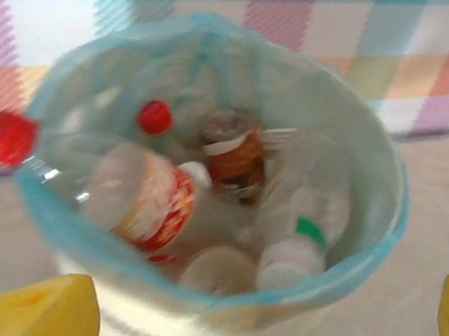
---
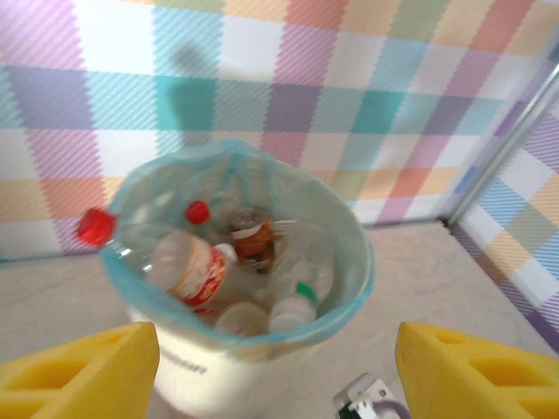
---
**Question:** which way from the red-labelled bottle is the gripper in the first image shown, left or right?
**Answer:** right

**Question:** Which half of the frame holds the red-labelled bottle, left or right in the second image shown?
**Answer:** left

